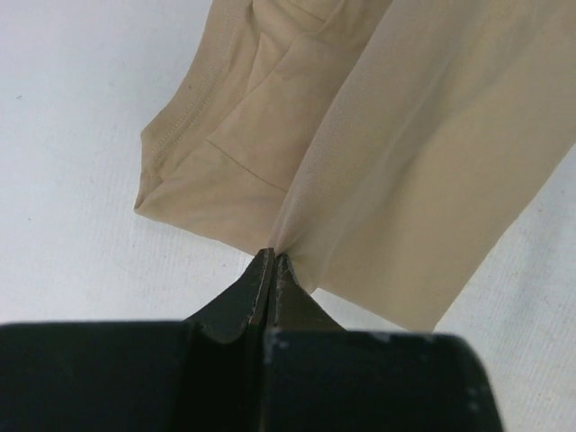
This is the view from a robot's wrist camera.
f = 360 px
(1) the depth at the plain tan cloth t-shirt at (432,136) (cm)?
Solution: 23.9
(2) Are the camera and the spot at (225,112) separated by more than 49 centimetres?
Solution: no
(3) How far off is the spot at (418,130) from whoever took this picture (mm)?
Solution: 233
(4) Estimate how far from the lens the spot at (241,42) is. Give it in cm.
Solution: 24.9
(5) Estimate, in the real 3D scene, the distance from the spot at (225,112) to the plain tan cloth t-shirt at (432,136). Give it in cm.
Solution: 14.7
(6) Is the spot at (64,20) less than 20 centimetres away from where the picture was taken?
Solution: no
